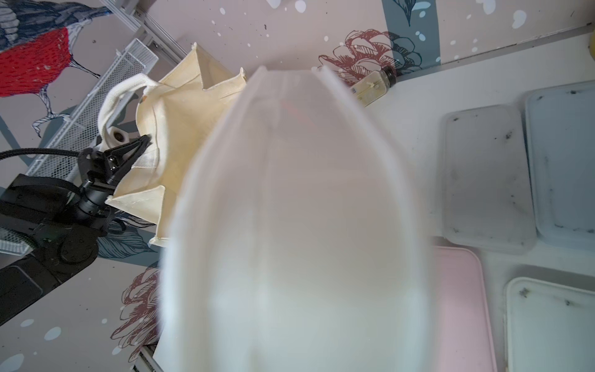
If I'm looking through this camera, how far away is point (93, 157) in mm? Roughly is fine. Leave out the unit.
338

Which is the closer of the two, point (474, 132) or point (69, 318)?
point (474, 132)

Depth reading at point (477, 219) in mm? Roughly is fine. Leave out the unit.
277

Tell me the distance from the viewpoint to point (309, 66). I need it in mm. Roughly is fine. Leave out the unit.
562

